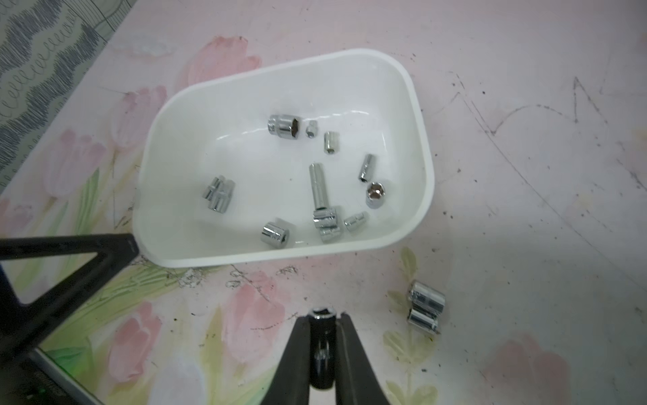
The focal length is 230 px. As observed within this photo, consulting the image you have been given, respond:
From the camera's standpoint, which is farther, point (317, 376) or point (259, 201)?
point (259, 201)

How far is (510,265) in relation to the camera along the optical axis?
0.190 m

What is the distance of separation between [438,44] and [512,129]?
0.126 meters

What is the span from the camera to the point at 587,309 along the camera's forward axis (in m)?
0.173

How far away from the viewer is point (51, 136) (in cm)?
34.3

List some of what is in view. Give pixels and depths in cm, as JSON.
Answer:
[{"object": "desktop", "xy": [525, 175], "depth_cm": 20.8}, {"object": "storage box", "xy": [262, 175], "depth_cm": 25.5}]

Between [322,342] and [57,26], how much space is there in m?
0.599

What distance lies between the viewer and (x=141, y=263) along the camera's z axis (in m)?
0.252

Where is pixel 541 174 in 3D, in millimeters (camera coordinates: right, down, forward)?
(202, -20, 206)

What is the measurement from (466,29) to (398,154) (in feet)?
0.587

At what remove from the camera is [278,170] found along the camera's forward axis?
0.829 ft

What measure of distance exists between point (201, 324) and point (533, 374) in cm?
27.9

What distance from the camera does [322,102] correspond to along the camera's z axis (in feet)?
0.805

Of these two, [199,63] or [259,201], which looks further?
[199,63]

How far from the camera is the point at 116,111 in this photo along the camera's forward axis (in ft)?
1.094

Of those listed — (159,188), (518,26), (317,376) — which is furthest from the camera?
(518,26)

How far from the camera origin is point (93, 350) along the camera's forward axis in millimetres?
232

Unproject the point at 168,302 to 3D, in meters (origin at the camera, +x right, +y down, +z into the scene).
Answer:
(-0.157, 0.100, 0.233)
